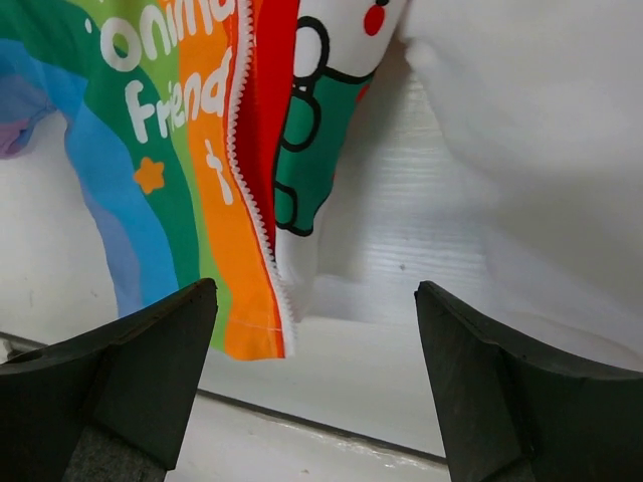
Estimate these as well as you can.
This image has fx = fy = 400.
Prompt: Which direction and how far sideways to align the fingertips with the white zipper teeth at [253, 205]?
Response: left: 3.1 centimetres

Prompt: The white zipper teeth at [253, 205] — how far ahead of the fingertips along the approach axis?
Response: 5.0 centimetres

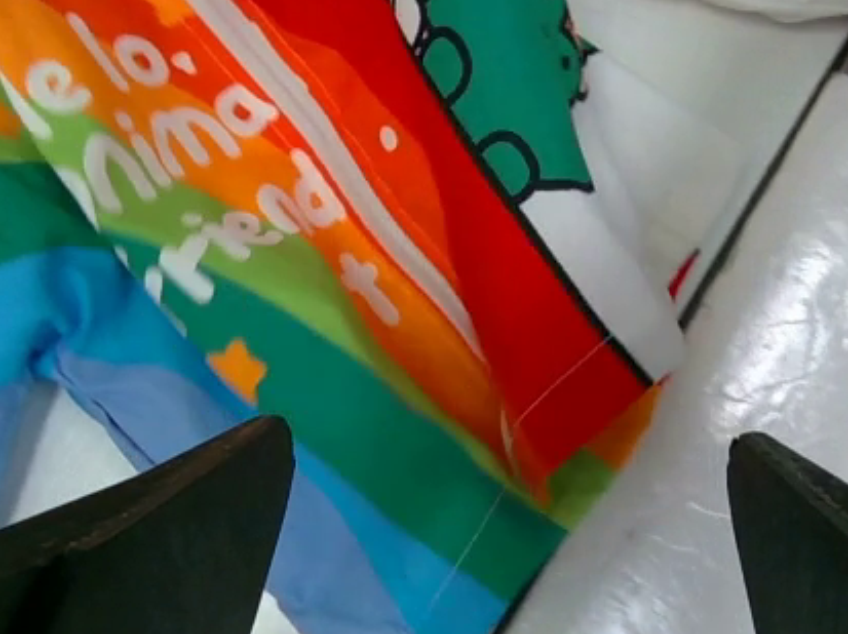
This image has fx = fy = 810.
Prompt: Which direction and how far sideways to align the fingertips with the rainbow hem at [446, 604]?
Response: left: 2.6 centimetres

Prompt: The rainbow hem at [446, 604] — how far ahead of the fingertips along the approach axis?
Response: 2.7 centimetres

